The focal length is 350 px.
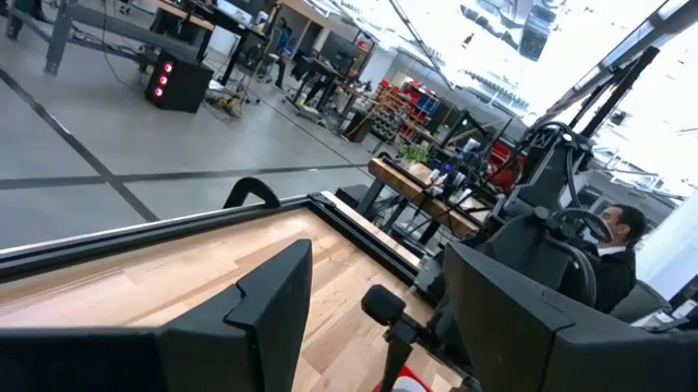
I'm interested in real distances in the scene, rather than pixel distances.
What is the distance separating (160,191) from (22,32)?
2.53 meters

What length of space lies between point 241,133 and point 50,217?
2531 millimetres

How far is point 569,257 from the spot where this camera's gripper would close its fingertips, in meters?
0.26

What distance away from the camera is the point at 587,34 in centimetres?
357.5

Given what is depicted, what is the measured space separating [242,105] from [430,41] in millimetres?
2798

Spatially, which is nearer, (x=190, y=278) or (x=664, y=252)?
(x=190, y=278)

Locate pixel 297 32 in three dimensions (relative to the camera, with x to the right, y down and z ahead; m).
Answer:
(-0.790, -2.441, 5.134)

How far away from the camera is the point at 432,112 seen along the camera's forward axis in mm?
4925

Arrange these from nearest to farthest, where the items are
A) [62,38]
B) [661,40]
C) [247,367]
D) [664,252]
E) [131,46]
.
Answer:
[247,367] < [661,40] < [62,38] < [664,252] < [131,46]

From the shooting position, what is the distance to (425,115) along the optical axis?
492.1cm

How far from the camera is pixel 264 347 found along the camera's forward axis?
6.5 centimetres

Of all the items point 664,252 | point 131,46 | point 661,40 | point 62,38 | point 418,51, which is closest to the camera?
point 661,40

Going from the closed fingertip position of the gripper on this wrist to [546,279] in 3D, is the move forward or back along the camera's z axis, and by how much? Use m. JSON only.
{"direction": "forward", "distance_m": 0.176}

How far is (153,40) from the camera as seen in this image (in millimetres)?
3427

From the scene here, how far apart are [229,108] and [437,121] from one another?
2.76 meters

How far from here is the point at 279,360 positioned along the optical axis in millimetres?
75

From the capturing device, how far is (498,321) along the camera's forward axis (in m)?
0.08

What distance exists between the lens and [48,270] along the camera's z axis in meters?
0.36

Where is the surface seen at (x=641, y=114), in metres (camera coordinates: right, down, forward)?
(3.338, -0.970, 4.013)

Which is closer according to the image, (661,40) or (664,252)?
(661,40)

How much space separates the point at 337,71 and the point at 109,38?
9.288 feet

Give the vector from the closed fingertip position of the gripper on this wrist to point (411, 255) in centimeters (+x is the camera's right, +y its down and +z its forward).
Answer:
(14.2, 12.3, 78.4)

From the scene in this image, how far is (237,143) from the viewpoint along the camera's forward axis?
367.9 cm

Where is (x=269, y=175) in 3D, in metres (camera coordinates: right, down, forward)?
(-0.776, -0.222, 3.373)

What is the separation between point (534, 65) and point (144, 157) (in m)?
4.47

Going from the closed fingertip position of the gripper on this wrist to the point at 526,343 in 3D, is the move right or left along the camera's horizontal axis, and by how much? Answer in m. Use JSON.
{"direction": "right", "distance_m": 0.024}

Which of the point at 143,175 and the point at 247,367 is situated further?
the point at 143,175
